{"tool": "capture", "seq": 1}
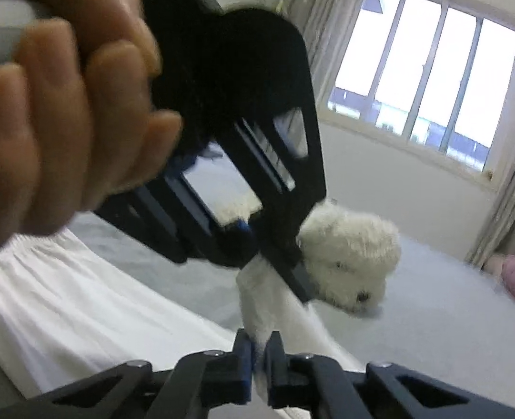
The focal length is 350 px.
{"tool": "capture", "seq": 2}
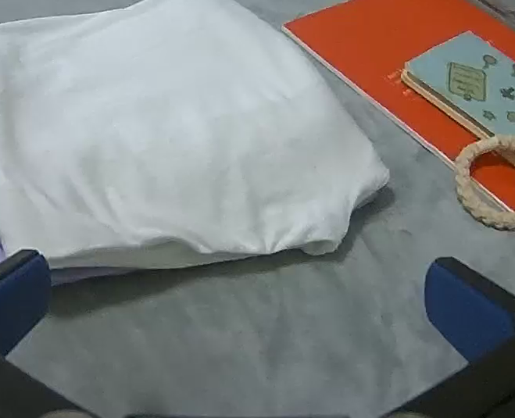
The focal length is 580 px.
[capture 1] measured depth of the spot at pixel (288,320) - 16 cm
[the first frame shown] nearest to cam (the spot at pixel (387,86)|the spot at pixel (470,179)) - The spot at pixel (470,179)
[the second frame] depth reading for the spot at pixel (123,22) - 30 cm
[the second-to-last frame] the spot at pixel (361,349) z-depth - 31 cm
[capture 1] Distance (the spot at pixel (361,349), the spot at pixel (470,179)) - 220 cm
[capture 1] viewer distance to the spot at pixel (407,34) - 237 cm
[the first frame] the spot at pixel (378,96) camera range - 249 cm
